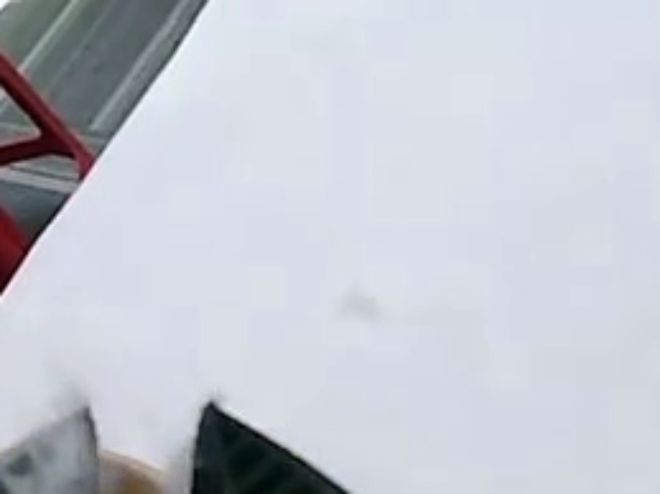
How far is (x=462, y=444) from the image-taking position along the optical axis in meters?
0.355

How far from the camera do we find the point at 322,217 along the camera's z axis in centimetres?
41.2

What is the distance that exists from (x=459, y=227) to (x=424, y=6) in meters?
0.106

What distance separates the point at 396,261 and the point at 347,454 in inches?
2.73

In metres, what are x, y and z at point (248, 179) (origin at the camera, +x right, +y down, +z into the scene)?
(-0.030, -0.025, 0.431)

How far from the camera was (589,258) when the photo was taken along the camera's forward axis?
379mm

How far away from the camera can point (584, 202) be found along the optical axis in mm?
390

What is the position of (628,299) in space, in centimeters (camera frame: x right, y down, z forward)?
(8.8, 1.5, 37.0)

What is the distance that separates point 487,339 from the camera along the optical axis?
14.64 inches

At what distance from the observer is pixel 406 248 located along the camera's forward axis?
397 mm

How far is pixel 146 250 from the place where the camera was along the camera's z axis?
425 millimetres

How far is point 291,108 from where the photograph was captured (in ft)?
1.459

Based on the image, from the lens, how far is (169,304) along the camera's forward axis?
0.409 m

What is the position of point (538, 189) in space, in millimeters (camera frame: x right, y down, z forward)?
(68, -19, 396)
